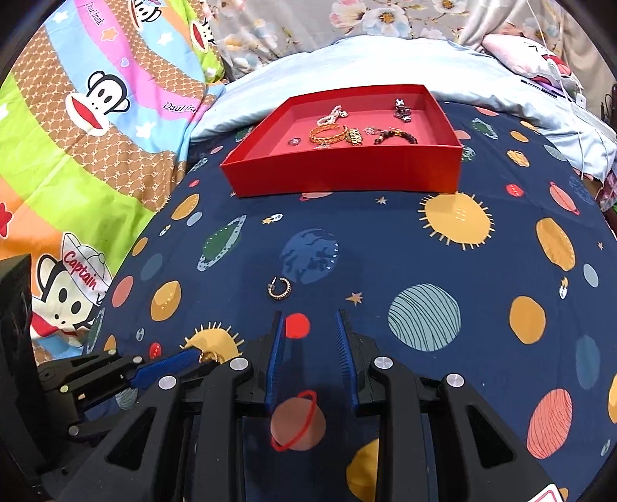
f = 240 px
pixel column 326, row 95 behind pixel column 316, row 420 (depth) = 22.1 cm.
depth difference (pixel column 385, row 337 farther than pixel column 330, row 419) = 2.2 cm.
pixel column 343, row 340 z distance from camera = 9.6 cm.
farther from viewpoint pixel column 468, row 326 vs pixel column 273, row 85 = Pixel column 273, row 85.
